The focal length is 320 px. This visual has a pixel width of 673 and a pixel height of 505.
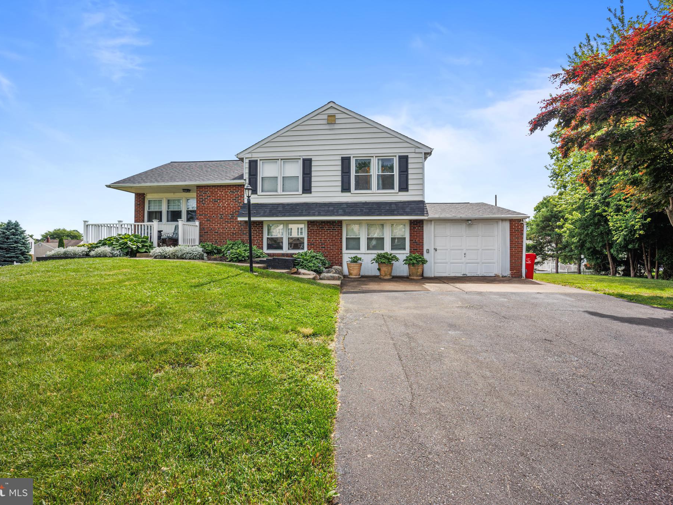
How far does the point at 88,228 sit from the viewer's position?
12.8m

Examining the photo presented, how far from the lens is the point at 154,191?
15.3 m

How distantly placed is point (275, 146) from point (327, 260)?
5.53m

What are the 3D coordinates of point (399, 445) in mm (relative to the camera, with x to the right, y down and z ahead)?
(473, 1474, 2455)

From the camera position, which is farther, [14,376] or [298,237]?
[298,237]

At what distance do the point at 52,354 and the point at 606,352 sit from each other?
7172mm

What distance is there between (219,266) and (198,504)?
26.3ft

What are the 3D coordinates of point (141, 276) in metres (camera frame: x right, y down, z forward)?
(-4.56, 0.55, 7.33)

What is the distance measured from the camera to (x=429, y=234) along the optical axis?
13.9 m

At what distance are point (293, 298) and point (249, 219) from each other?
3552 millimetres

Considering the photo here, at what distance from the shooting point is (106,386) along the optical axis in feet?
10.0

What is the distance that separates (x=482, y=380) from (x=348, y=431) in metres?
1.80

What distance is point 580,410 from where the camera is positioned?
3015 mm

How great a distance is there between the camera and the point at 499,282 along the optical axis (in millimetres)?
11771

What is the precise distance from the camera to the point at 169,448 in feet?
7.55

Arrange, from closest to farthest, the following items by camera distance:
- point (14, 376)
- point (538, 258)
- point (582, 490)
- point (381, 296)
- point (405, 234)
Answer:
point (582, 490) → point (14, 376) → point (381, 296) → point (405, 234) → point (538, 258)

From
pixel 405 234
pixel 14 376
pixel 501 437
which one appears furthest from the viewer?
pixel 405 234

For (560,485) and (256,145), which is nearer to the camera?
(560,485)

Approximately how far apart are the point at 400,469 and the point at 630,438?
1.94 meters

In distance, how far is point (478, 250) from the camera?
13971 millimetres

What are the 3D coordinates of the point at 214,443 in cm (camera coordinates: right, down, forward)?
(-91, 142, 236)

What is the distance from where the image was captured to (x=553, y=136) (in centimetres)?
2045

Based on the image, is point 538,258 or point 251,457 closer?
point 251,457
